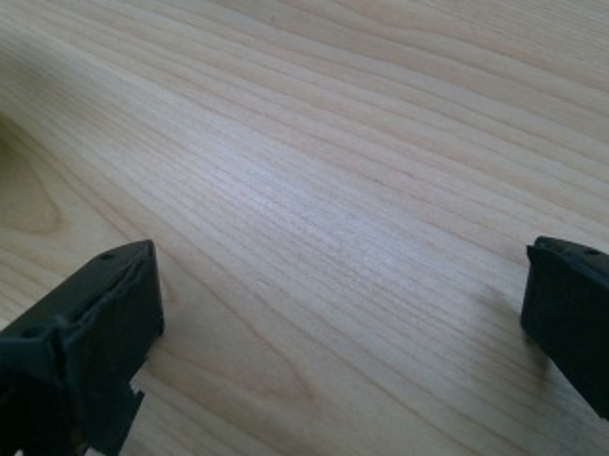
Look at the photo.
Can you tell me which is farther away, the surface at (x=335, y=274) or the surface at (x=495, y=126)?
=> The surface at (x=495, y=126).
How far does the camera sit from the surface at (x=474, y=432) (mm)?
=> Approximately 89 mm.
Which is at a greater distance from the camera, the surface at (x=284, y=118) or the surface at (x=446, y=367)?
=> The surface at (x=284, y=118).
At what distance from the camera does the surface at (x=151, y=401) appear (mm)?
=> Approximately 92 mm.
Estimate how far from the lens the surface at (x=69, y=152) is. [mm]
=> Approximately 124 mm.
